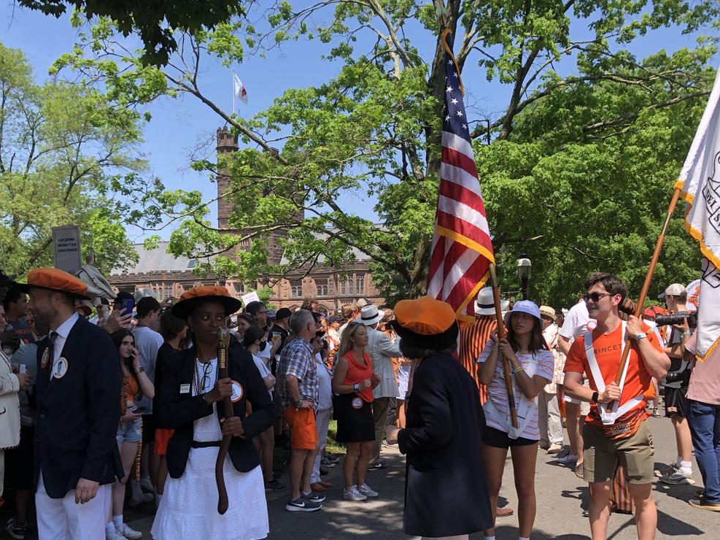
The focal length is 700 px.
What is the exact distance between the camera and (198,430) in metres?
4.08

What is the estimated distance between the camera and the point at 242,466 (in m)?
4.06

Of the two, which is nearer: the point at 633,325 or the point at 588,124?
the point at 633,325

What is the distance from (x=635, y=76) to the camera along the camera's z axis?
64.6 feet

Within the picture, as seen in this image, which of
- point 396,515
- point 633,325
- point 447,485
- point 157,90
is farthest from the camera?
point 157,90

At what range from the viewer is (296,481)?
7.39 m

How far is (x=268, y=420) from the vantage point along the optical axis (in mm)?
4163

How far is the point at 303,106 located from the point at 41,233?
22595 mm

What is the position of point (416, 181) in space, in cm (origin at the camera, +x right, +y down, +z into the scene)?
(145, -227, 1794)

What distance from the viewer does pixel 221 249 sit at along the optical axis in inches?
726

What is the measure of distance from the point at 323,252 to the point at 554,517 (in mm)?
12926

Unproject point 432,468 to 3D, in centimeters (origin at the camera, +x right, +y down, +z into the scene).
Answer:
(41, 111, 394)

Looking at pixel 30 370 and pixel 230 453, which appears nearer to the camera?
pixel 230 453

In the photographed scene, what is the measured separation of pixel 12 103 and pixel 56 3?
33.0 meters

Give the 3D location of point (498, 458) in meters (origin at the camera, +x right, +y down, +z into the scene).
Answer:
(1.09, 1.49, 5.57)

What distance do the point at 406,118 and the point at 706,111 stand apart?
1073 cm

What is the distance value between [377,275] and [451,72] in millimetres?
38648

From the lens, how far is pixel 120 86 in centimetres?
1763

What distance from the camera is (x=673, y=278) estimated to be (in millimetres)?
29017

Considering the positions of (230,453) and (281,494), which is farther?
(281,494)

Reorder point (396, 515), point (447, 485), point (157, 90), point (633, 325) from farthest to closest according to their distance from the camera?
point (157, 90) → point (396, 515) → point (633, 325) → point (447, 485)

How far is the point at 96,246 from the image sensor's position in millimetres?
16636

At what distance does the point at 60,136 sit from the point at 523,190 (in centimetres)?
2895
